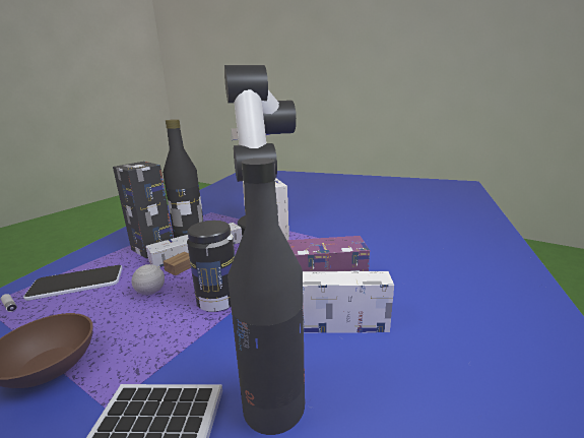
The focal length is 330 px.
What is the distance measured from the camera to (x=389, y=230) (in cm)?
88.4

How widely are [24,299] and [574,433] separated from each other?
2.818 ft

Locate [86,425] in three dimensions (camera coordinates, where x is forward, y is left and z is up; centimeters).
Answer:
(39.4, 23.8, -23.9)

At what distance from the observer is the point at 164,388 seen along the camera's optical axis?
0.41 m

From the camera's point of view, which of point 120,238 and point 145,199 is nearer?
point 145,199

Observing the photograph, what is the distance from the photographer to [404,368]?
1.472ft

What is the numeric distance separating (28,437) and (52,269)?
0.45m

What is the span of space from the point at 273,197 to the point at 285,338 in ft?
0.47

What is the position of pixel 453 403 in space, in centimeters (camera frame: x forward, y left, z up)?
(39.6, -19.7, -22.5)

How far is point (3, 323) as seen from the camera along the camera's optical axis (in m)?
0.57

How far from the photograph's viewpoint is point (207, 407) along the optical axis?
39.1 cm

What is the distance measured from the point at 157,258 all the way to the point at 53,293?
190mm

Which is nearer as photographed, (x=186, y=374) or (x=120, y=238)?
(x=186, y=374)

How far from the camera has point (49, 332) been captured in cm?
51.2

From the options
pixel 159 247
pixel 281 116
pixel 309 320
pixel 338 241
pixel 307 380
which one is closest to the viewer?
pixel 307 380

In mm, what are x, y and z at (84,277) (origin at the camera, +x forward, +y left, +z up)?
(686, 421, -119)

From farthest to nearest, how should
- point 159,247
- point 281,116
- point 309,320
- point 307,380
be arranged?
point 281,116, point 159,247, point 309,320, point 307,380

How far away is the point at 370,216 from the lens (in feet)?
3.21

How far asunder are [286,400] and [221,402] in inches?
4.02

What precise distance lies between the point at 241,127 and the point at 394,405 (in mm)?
654

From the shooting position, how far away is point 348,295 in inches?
19.38

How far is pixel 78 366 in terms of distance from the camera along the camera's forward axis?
18.78 inches

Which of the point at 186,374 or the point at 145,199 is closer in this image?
the point at 186,374
